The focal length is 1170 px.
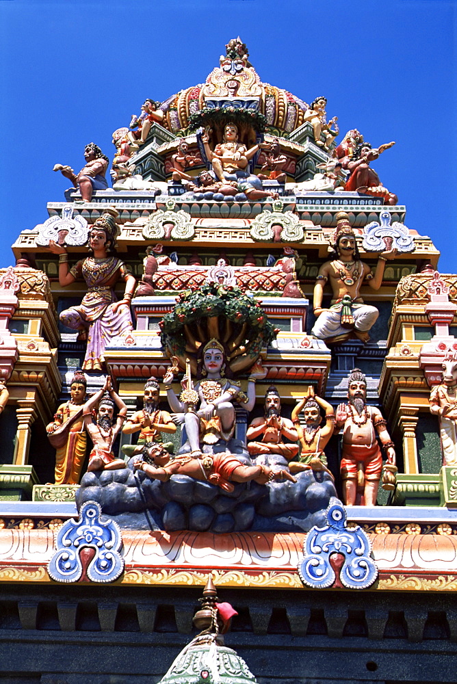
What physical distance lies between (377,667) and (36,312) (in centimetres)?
862

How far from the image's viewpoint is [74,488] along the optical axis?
16984 millimetres

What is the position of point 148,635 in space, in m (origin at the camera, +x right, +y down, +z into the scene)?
(-1.02, 3.75, 14.98)

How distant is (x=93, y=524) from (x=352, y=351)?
6746 millimetres

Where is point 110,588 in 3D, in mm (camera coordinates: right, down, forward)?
(-1518, 3172, 15039)

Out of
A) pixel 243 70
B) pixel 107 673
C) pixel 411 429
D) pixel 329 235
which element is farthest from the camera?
pixel 243 70

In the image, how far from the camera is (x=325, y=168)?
26953 mm

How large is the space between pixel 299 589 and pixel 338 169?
1339 centimetres

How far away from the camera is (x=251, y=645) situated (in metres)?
14.9

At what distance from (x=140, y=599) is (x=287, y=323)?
6422 mm

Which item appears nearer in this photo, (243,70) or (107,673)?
(107,673)

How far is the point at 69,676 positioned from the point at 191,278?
7.88 metres

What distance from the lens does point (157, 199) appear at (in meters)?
23.4

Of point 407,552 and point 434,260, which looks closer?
point 407,552

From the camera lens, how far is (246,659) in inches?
581

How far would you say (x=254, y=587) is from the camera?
14.9 metres

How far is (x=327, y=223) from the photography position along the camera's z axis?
23.4 metres

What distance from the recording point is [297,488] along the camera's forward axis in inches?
615

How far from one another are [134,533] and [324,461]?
282 centimetres

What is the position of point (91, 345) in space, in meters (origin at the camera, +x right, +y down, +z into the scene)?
(-2.38, 0.07, 20.28)

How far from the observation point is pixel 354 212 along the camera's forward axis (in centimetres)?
2312

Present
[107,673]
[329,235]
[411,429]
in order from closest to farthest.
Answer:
[107,673]
[411,429]
[329,235]

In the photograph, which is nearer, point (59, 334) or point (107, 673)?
point (107, 673)
